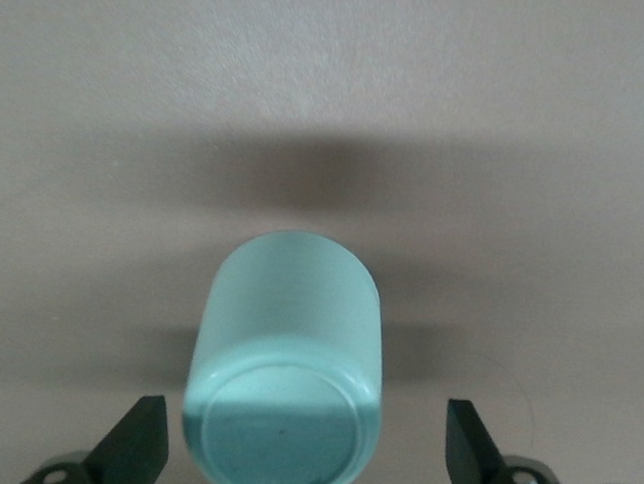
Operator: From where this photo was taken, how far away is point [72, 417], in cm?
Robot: 22.8
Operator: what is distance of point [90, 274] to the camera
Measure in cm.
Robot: 21.0
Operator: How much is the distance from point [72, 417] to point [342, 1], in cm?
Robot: 22.1
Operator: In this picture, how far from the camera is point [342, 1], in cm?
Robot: 18.3
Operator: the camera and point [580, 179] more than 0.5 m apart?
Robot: no
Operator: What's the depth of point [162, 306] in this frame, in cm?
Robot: 21.5
